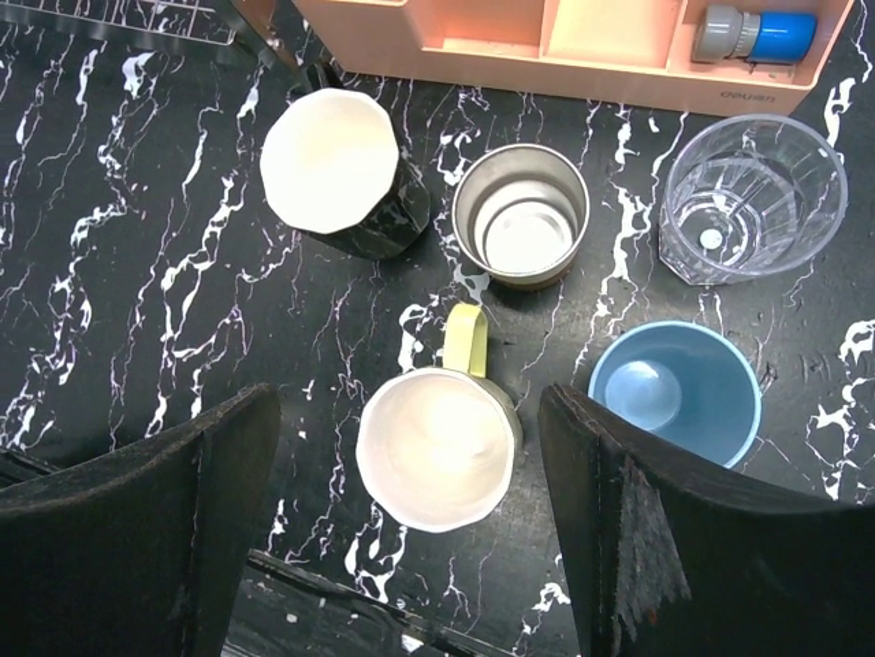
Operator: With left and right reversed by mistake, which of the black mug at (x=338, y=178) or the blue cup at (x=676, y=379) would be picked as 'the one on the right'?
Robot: the black mug
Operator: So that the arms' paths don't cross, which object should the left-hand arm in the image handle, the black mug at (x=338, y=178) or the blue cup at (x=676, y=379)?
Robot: the black mug
